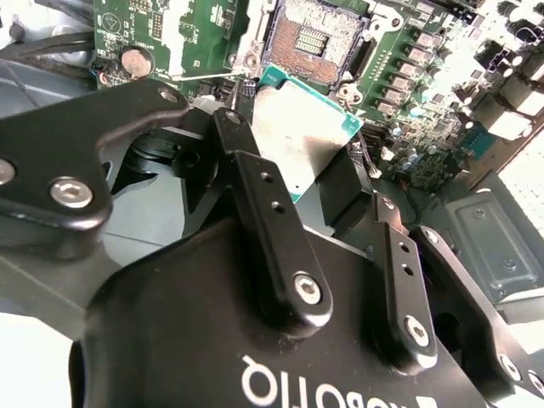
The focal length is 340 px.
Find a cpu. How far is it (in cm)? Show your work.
Pixel: (303, 128)
Edge pixels: (255, 97), (329, 162)
Size in pixels = sqrt((329 - 255)^2 + (162 - 97)^2) = 98 px
Actual size: about 4.4 cm
Depth = focal length * actual size / size in pixels = 340 * 4.4 / 98 = 15.3 cm
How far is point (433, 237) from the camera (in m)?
0.125
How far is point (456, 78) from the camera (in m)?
0.241
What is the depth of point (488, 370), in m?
0.090
